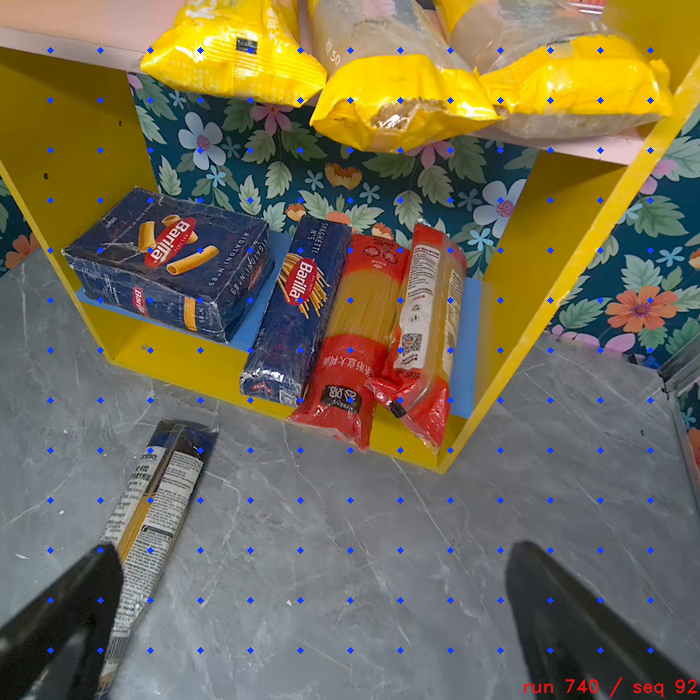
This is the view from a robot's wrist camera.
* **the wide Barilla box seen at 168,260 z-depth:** 437 millimeters.
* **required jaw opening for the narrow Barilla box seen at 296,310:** 69 millimeters.
